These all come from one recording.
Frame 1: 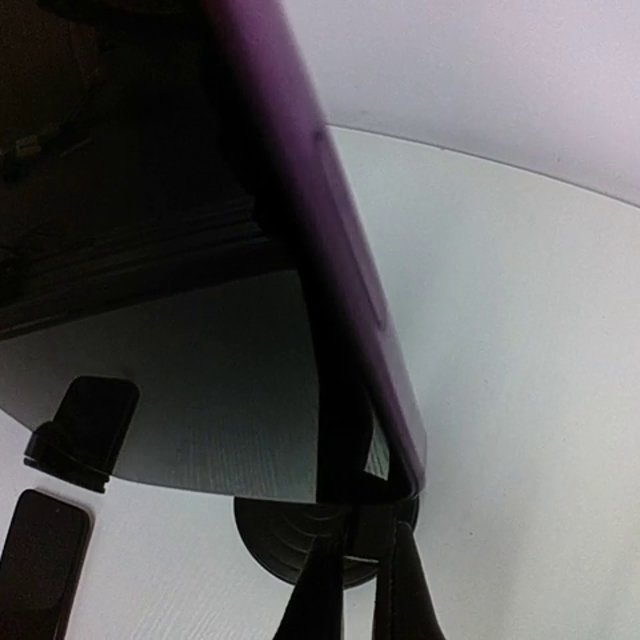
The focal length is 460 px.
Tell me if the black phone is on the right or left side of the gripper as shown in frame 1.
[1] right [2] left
2
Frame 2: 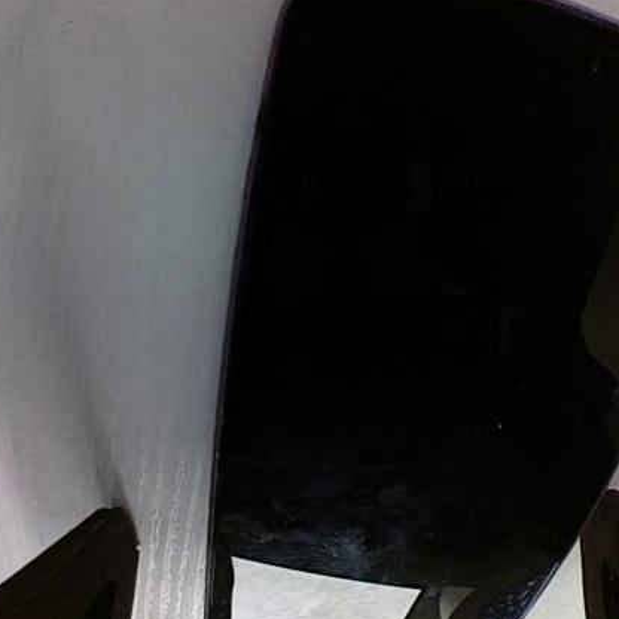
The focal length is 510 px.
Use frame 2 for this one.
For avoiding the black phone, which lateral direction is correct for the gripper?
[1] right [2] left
2
